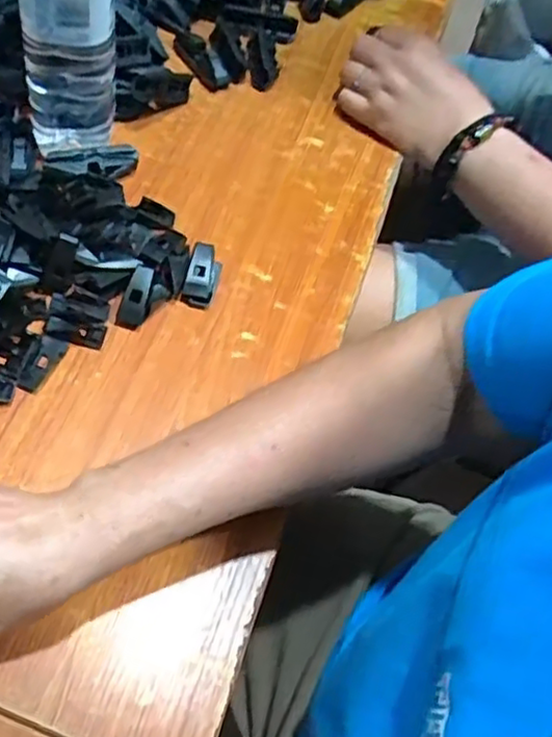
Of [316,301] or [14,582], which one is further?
[316,301]

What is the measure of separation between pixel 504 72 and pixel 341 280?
0.53m

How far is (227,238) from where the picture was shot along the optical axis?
0.54 m

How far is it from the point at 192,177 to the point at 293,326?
0.16m

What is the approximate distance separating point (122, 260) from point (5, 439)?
0.497 ft

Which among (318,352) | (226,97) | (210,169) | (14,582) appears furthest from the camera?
(226,97)

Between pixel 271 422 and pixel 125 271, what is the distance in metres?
0.18

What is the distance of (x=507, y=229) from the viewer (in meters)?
0.64

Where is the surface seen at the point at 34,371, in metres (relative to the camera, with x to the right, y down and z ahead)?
(-0.160, 0.002, 0.439)

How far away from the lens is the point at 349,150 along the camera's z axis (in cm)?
62.6

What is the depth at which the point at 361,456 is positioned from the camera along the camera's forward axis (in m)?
0.37

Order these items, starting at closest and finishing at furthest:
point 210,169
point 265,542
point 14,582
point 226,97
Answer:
point 14,582
point 265,542
point 210,169
point 226,97

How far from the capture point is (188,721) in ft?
1.13

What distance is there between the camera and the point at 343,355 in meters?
0.39

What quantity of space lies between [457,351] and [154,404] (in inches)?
7.44

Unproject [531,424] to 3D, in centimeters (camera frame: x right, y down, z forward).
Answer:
(11.5, 2.7, 34.5)

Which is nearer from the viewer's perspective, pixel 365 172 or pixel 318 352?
pixel 318 352

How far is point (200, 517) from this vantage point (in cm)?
34.6

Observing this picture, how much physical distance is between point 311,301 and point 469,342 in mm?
175

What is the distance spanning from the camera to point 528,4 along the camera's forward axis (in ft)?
3.83

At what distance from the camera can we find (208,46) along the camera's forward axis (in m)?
0.65

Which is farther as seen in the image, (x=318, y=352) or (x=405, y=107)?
(x=405, y=107)

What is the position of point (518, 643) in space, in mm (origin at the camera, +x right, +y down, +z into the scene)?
(85, 99, 260)
